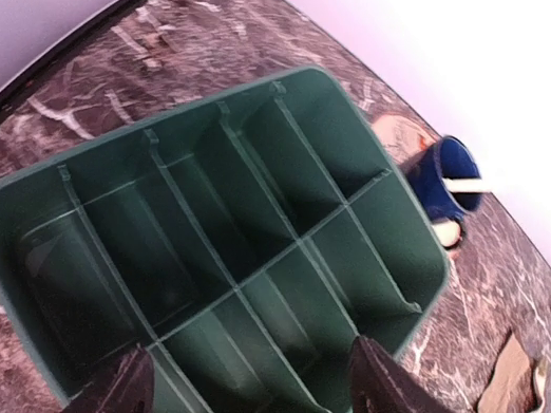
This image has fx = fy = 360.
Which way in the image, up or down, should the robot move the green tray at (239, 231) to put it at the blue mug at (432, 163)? up
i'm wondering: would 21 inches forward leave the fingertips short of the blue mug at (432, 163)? no
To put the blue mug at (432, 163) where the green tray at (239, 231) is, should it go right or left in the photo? left
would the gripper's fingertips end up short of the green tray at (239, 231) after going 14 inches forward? no
